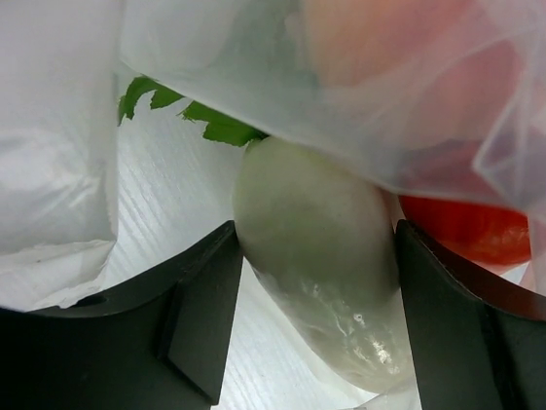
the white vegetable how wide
~48 mm
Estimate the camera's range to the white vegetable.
~114 mm
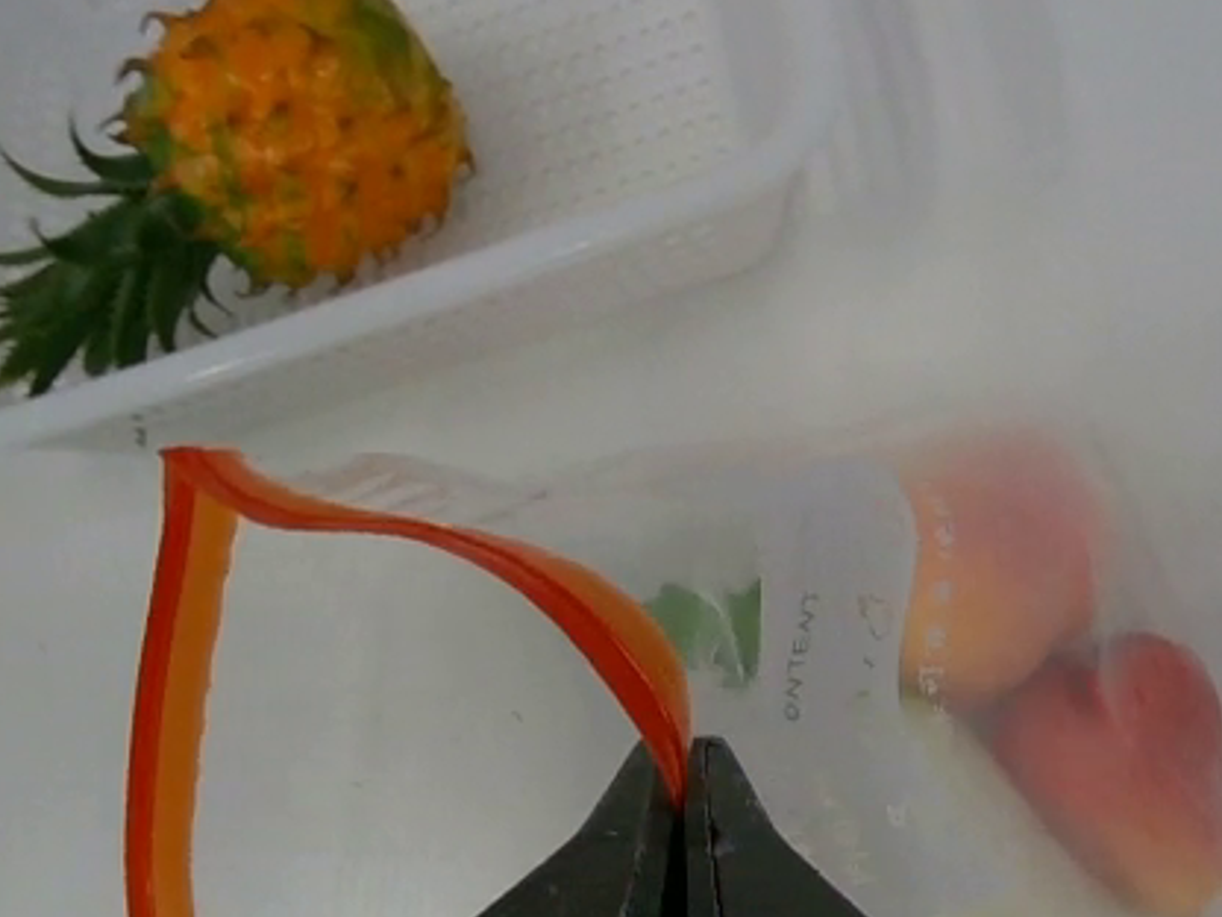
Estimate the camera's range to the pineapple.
~367 mm
